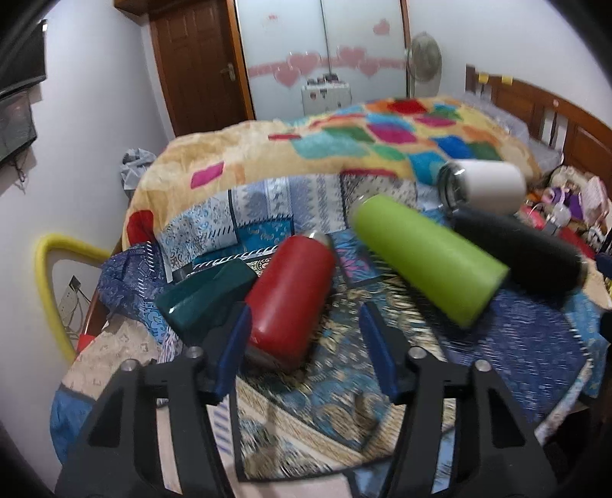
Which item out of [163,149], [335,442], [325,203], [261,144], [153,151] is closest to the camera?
[335,442]

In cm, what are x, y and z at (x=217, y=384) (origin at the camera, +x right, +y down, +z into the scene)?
(-3.0, 4.6, 6.5)

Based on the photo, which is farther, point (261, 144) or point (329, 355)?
point (261, 144)

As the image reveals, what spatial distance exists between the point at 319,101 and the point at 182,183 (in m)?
1.317

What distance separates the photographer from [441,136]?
65.5 centimetres

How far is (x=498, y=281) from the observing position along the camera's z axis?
12.9 cm

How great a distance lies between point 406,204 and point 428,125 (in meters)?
0.491

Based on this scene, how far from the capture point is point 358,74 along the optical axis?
1607mm

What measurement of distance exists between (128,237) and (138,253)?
0.061m

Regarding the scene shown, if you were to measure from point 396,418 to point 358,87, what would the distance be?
7.256 feet

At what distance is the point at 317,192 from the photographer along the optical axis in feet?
1.486

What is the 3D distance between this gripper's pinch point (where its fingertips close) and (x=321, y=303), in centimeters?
6.2

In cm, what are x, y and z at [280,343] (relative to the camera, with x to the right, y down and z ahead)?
(-1.8, 6.4, 14.6)

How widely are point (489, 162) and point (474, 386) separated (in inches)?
12.58

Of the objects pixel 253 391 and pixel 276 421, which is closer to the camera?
pixel 276 421

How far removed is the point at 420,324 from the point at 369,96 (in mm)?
2160

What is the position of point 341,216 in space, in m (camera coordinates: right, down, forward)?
(0.070, -0.061, 0.474)

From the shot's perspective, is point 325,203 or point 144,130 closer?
point 325,203

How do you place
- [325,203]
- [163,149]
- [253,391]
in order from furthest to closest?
[163,149] → [325,203] → [253,391]

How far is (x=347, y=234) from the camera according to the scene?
0.293 metres

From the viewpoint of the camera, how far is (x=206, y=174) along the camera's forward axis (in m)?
0.496

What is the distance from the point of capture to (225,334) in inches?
3.46

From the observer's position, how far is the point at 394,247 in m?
0.208

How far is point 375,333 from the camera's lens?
0.298ft

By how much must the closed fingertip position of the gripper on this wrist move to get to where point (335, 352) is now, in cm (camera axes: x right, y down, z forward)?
(2.3, 5.3, 4.9)

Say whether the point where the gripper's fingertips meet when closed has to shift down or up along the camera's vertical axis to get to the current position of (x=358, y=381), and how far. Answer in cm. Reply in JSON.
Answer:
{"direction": "down", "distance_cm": 6.9}

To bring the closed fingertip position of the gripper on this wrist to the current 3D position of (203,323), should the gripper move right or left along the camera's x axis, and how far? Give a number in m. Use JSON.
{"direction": "left", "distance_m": 0.076}
